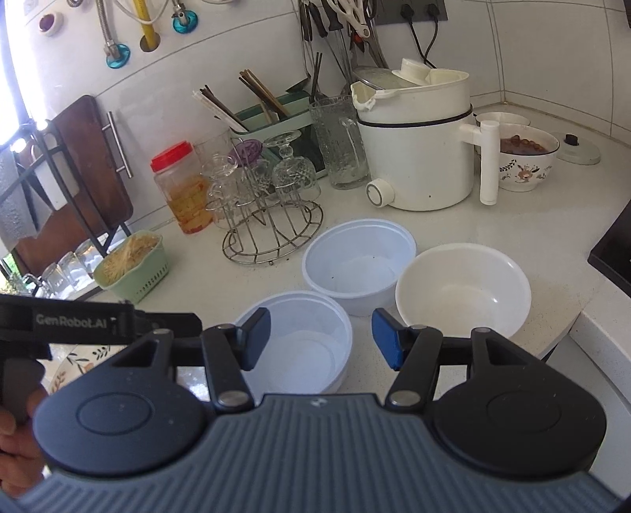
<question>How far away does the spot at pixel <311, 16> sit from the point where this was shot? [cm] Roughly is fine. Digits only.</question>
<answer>44</answer>
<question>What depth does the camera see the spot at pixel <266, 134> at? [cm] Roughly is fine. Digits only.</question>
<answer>49</answer>
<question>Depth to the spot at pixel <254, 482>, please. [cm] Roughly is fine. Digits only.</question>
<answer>3</answer>
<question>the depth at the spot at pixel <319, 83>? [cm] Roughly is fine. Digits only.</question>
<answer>54</answer>
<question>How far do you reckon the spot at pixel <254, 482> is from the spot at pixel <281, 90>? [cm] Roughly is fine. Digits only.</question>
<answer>64</answer>
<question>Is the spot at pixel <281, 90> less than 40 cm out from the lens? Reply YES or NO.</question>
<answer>NO.</answer>
